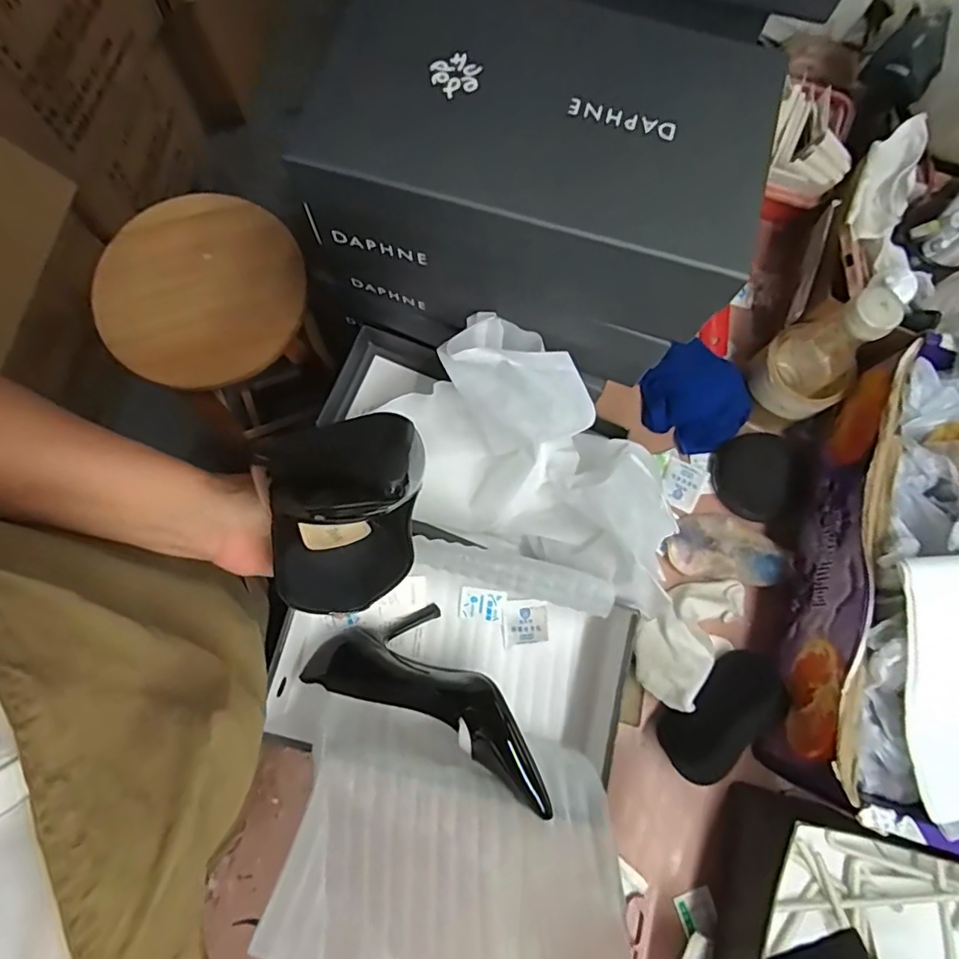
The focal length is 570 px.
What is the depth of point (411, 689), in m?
0.47
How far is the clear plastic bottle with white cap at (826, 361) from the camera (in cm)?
53.5
